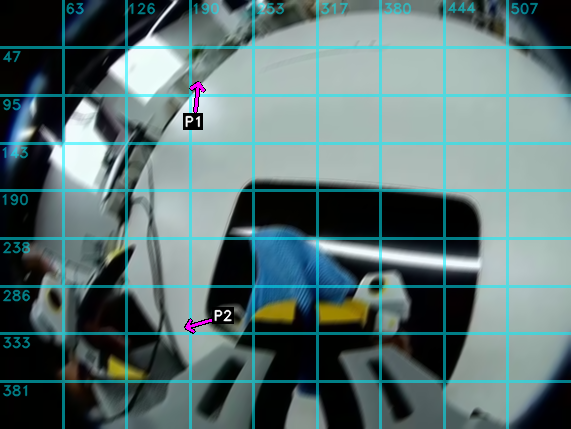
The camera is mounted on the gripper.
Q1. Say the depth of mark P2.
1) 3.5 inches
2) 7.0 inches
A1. 2

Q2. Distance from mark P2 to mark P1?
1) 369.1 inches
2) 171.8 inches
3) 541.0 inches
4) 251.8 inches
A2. 2

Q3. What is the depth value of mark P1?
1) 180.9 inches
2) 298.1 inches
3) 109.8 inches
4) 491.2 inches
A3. 3

